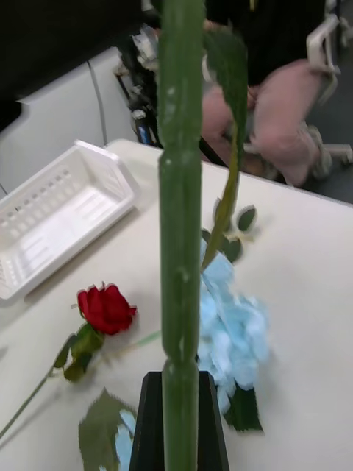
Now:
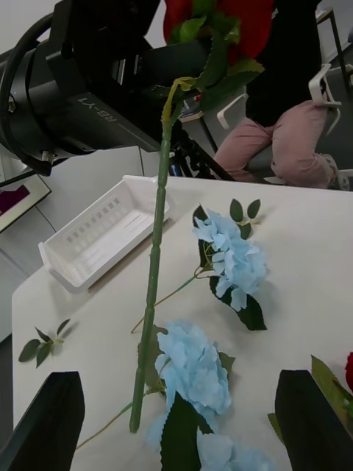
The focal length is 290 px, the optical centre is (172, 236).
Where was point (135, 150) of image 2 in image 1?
[97, 94]
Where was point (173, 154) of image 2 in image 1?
[142, 113]
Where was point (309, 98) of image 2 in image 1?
[305, 57]
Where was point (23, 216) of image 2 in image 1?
out of view
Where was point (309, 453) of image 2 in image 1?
on the gripper
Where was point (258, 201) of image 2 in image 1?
[253, 209]
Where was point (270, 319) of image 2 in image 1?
[266, 412]
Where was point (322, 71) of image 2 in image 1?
[324, 24]
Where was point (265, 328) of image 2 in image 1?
[260, 428]
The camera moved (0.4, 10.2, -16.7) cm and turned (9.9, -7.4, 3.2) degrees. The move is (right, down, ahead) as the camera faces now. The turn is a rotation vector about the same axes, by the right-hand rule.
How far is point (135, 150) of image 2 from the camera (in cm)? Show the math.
Match in image 1: (97, 94)
Lens distortion: small
Corrected for the turn = (97, 94) rotated by (-9.9, 7.4, -3.2) degrees = (134, 157)
Parallax in y = 157 - 150 = 7 px, too small to triangulate
Depth: about 258.5 cm
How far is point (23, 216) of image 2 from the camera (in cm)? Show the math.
Match in image 1: out of view, so can't triangulate
Depth: about 224.9 cm
